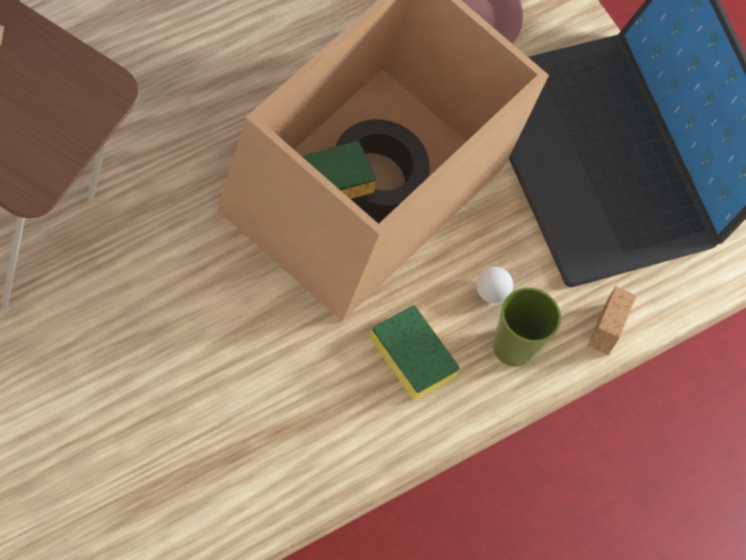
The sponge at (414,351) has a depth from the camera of 11.0 feet.
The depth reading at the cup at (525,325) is 11.1 feet.
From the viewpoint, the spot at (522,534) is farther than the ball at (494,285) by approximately 2.0 feet.
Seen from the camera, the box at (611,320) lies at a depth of 11.1 feet.
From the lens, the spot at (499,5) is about 11.8 feet away.
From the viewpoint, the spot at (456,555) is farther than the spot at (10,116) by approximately 2.8 feet.
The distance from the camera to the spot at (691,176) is 11.6 feet.
